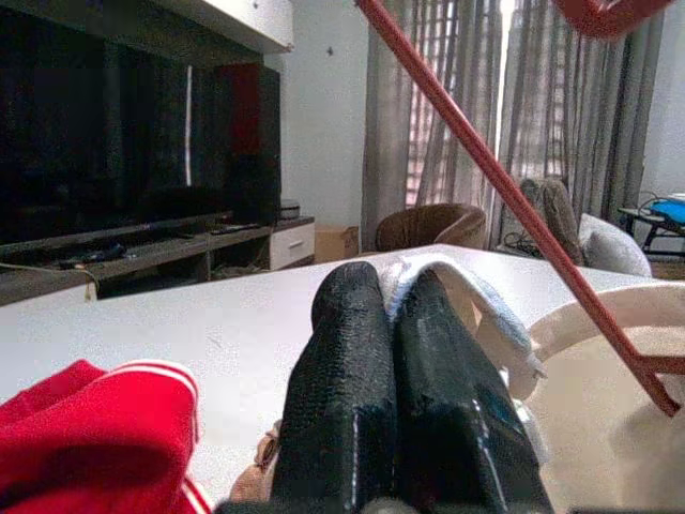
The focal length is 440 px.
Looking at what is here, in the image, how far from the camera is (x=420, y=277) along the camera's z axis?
86 millimetres

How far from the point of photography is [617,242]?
46.95 inches

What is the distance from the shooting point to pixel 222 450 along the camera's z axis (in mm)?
310

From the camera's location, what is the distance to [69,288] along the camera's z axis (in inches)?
47.03

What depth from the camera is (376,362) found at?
0.063 metres

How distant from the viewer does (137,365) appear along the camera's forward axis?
0.167 metres

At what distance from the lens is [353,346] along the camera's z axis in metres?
0.065

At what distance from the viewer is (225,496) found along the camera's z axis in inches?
10.40

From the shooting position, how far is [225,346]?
1.623 feet
